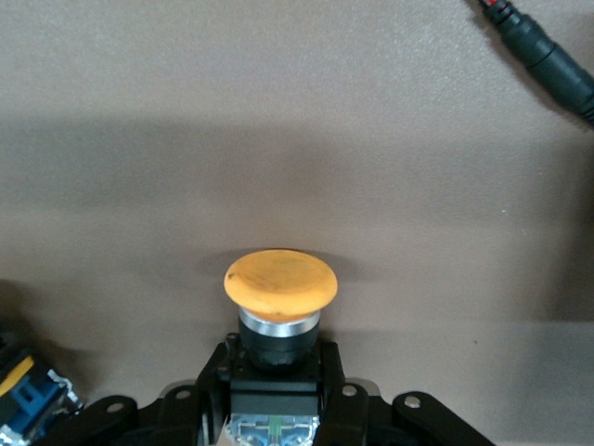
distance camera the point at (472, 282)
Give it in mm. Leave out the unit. 148
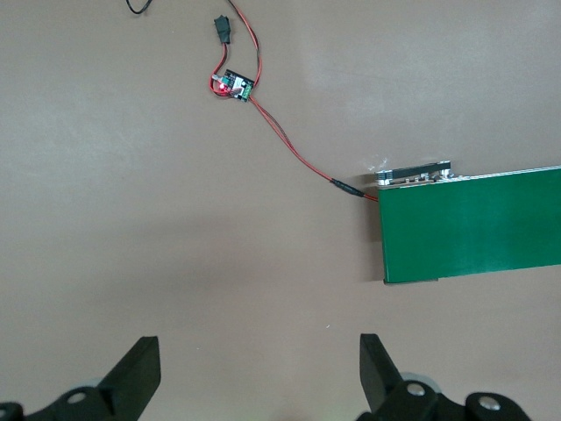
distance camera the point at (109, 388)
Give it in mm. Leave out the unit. 113
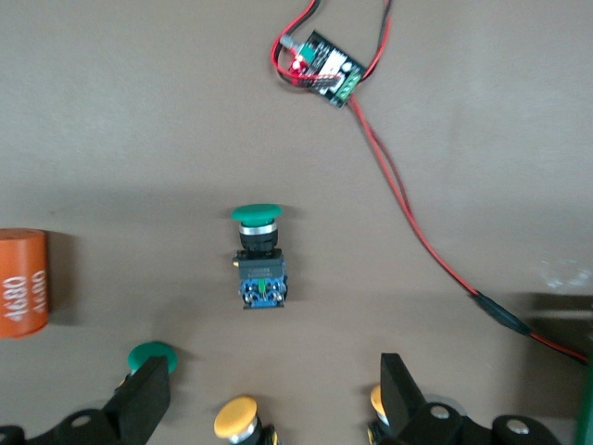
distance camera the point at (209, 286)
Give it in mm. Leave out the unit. 305
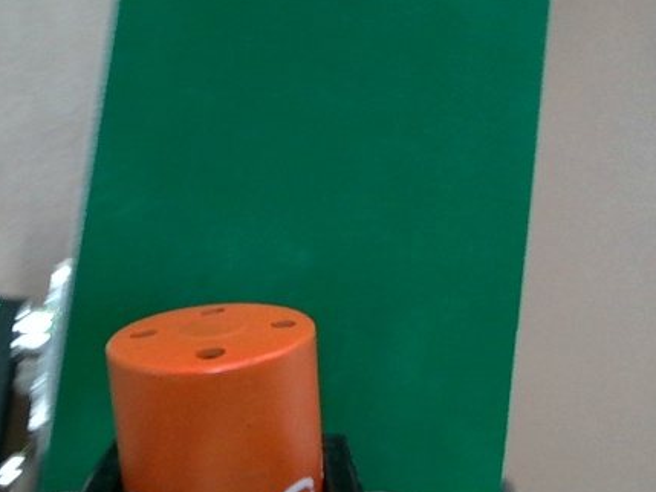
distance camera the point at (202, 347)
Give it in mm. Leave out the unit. 118
